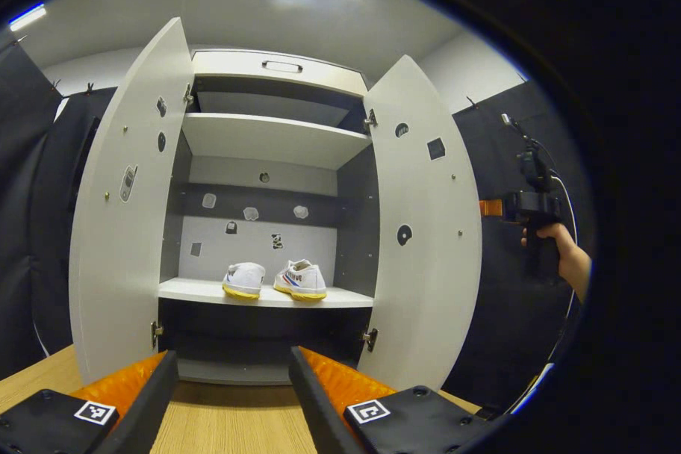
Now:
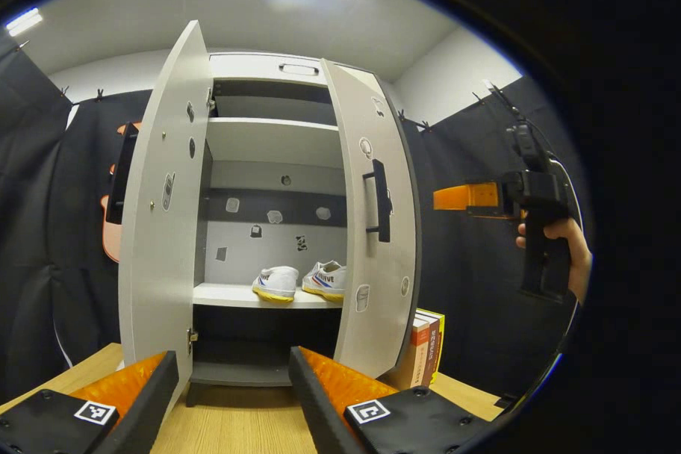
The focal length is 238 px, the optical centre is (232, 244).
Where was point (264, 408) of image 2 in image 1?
[230, 406]
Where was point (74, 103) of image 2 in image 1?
[64, 96]
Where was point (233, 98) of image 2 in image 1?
[217, 94]
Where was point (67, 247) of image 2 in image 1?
[48, 238]
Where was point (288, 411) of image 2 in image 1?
[255, 411]
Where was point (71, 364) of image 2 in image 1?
[47, 355]
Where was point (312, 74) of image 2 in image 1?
[296, 71]
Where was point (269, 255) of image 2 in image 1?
[244, 252]
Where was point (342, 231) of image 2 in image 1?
[318, 230]
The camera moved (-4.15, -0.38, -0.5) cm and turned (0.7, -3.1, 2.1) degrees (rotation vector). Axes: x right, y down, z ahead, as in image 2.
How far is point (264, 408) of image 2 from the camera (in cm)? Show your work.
Match in image 1: (230, 406)
Lens distortion: too large to triangulate
Estimated depth ≈ 43.1 cm
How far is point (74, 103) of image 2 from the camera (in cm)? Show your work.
Match in image 1: (64, 96)
Lens distortion: too large to triangulate
Estimated depth ≈ 97.9 cm
